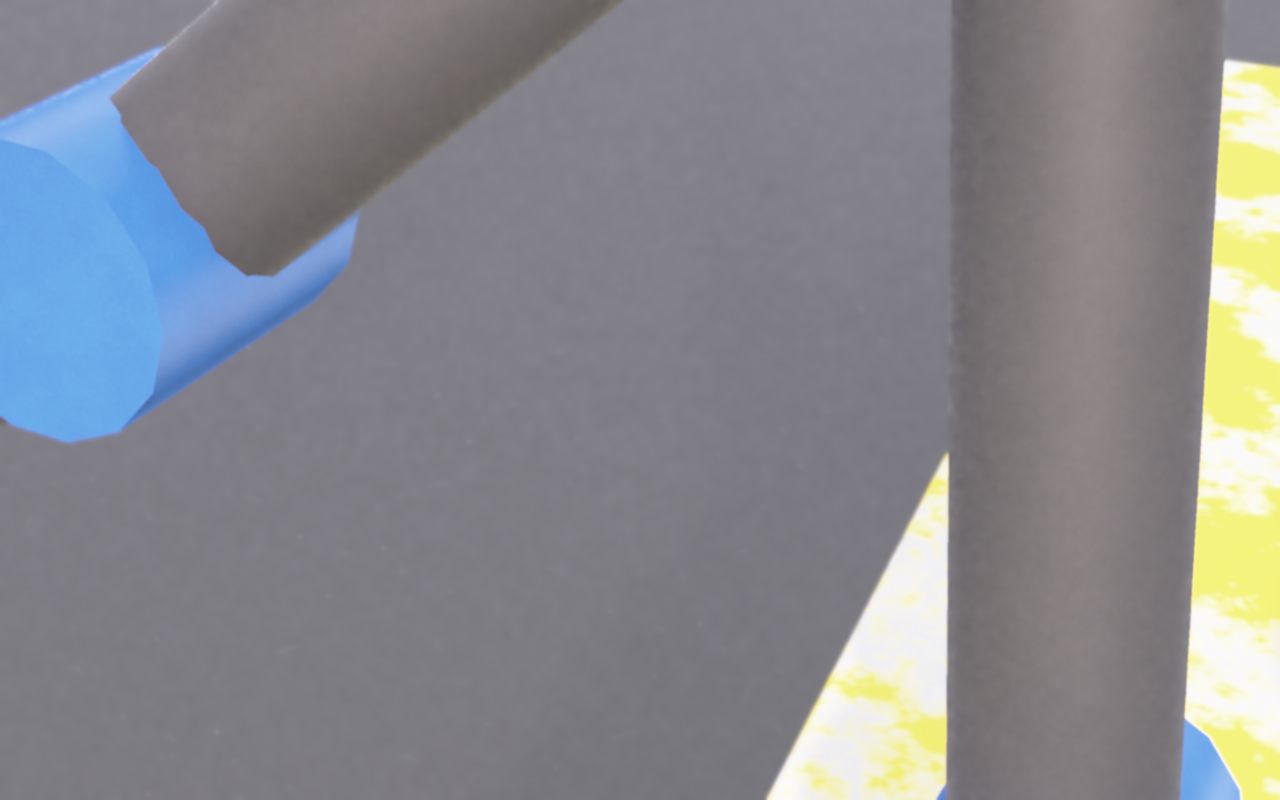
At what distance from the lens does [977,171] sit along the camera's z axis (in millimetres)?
477

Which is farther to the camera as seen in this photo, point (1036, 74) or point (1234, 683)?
point (1234, 683)

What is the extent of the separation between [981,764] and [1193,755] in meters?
0.069

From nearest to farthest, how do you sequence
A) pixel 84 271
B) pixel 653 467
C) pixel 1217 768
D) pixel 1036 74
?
pixel 1036 74
pixel 84 271
pixel 1217 768
pixel 653 467

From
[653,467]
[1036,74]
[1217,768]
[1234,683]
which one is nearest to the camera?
[1036,74]

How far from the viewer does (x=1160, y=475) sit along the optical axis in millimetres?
497

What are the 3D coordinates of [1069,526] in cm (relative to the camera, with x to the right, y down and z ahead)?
(9.2, 2.7, 49.8)

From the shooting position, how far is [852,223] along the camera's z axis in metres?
3.337

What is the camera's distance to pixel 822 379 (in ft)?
9.519

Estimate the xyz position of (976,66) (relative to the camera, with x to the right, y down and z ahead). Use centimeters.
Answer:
(6.8, -6.7, 46.8)

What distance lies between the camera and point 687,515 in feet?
8.513

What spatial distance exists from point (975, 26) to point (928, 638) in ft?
1.367

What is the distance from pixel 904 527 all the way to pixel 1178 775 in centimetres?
205.7

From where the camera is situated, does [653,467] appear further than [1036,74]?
Yes

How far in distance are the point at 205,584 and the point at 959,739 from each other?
6.435 ft

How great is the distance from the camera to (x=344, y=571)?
2.462 m

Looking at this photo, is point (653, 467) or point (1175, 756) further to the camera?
point (653, 467)

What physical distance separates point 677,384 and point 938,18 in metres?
1.538

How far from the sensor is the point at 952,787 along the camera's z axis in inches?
21.79

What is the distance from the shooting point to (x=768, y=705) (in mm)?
2280

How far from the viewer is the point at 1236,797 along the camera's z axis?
581 mm

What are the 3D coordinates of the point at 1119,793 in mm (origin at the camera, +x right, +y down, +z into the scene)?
(109, 90, 528)

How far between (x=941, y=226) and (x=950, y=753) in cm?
283.4
